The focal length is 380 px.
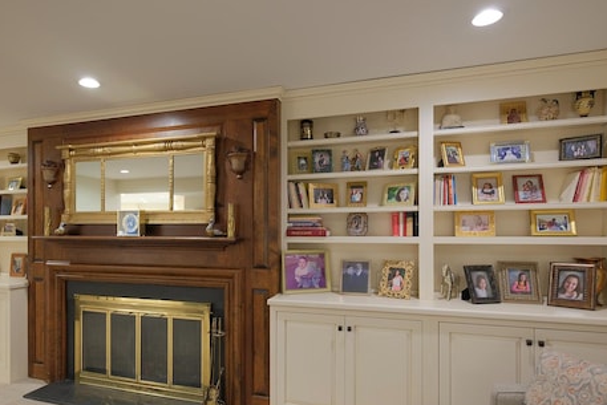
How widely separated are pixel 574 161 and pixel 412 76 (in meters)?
1.16

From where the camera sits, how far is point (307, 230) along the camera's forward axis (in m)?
3.06

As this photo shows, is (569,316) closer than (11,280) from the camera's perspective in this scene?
Yes

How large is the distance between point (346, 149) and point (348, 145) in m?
0.04

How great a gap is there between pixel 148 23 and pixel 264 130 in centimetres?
117

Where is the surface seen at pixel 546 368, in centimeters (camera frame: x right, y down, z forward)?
(106, 74, 177)

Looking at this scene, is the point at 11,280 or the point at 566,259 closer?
the point at 566,259

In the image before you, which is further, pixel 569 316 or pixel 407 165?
pixel 407 165

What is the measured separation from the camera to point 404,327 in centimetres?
251

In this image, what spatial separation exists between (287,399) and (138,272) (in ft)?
5.24

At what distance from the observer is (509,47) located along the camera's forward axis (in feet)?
8.20

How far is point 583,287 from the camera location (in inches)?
99.9

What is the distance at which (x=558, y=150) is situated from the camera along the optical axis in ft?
9.44

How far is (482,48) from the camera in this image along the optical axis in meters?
2.50

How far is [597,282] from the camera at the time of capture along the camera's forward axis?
257cm

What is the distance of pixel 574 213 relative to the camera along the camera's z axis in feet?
9.29

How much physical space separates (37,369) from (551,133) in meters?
4.72

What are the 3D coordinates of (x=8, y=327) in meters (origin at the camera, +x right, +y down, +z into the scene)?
(-2.75, 1.16, 3.20)

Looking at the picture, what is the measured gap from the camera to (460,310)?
2438mm

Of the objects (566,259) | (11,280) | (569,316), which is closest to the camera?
(569,316)

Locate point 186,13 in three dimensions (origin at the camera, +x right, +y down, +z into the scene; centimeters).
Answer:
(-60, -94, 194)

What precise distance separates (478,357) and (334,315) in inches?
35.3

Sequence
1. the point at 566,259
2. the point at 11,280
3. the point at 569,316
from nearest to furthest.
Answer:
the point at 569,316
the point at 566,259
the point at 11,280
